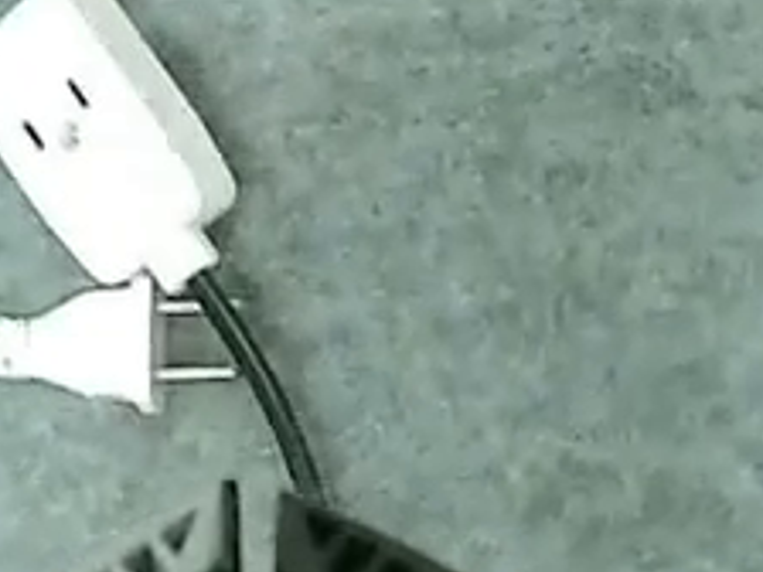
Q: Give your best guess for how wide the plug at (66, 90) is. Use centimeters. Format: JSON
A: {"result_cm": 3.0}
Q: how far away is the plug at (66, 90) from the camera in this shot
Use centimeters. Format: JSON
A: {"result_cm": 25.1}
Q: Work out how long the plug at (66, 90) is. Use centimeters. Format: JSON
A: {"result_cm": 5.2}
